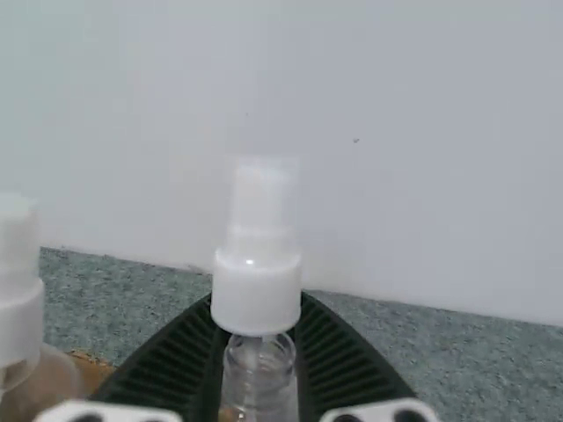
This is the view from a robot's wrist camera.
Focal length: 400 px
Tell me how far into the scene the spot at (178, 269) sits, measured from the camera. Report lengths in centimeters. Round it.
33 cm
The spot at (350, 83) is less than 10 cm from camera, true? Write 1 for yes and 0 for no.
0
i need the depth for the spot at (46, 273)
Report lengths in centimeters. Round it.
30 cm
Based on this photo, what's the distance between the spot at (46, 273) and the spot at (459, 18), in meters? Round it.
0.34 m
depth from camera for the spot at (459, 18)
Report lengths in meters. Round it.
0.25 m
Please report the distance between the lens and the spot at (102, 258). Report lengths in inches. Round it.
13 in
